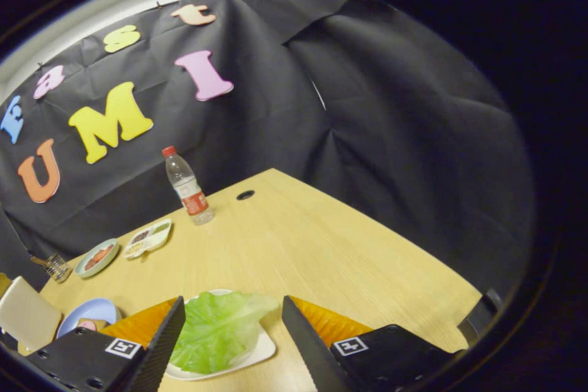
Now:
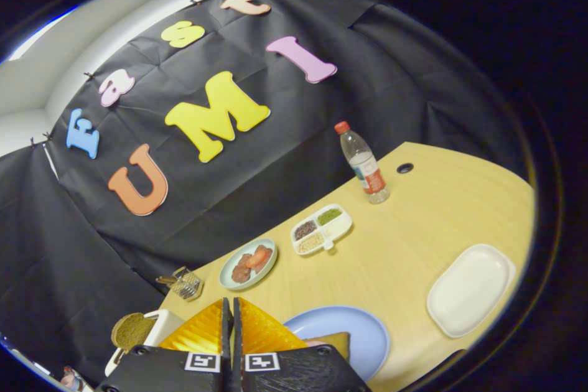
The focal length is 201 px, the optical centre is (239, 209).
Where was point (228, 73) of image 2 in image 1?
[130, 84]
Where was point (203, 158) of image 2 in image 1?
[89, 159]
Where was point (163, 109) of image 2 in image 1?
[71, 110]
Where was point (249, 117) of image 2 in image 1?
[133, 127]
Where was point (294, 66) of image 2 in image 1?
[191, 82]
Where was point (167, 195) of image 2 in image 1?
[58, 187]
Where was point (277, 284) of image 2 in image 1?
[102, 278]
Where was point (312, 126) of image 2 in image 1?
[185, 141]
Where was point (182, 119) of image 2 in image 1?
[82, 121]
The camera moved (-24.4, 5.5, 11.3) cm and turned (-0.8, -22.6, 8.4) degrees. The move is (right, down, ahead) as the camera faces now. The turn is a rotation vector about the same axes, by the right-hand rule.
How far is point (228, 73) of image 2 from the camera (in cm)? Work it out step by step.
Same point in image 1: (130, 84)
Lens distortion: too large to triangulate
Depth by eye ≈ 64.6 cm
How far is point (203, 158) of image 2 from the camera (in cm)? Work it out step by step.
Same point in image 1: (89, 159)
Lens distortion: too large to triangulate
Depth by eye ≈ 79.0 cm
